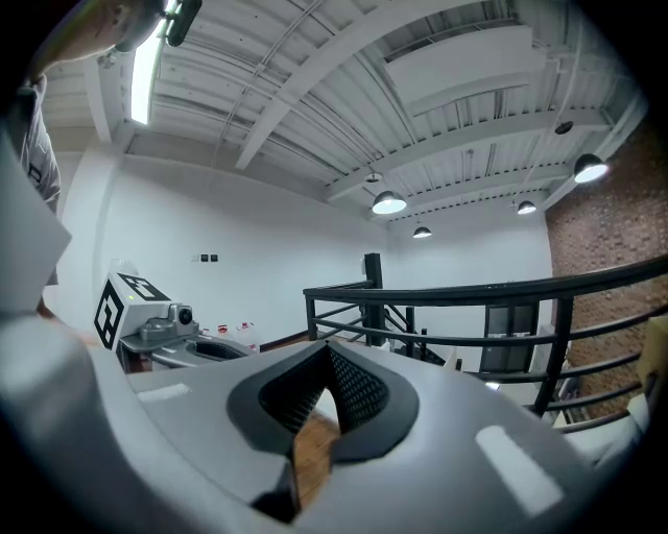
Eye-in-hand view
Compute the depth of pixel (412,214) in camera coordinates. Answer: 5.25 m
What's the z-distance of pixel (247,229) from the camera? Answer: 2.14 m
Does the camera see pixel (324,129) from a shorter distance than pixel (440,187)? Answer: Yes
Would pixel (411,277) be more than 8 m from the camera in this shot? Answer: No
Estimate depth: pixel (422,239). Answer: 5.15 m
